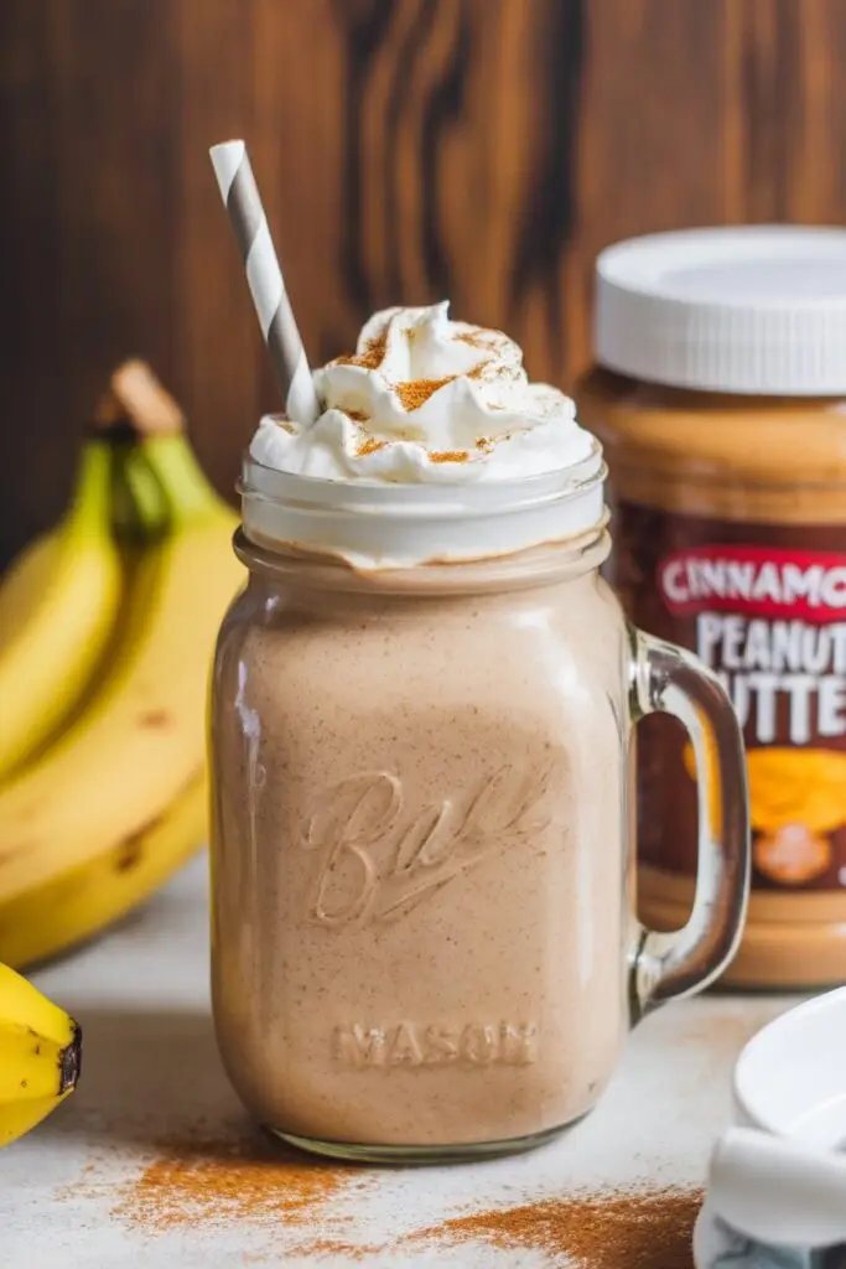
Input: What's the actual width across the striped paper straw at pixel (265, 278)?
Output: ~6 mm.
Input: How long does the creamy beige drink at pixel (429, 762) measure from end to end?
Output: ~161 mm.
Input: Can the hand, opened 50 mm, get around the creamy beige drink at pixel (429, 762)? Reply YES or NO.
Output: NO.
